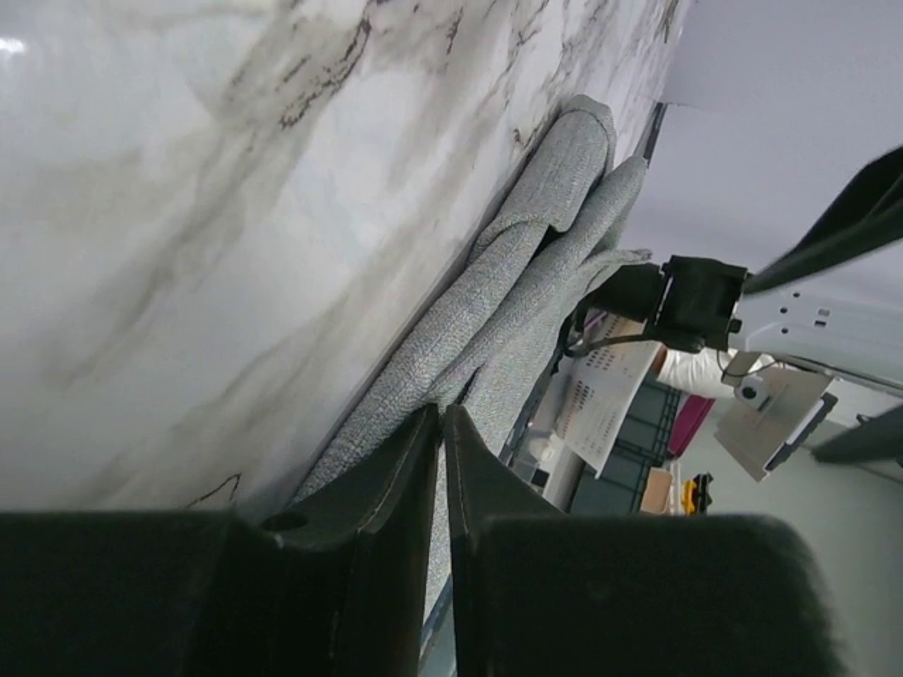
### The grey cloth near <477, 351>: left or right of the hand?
Right

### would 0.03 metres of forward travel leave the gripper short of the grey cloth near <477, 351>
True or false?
False

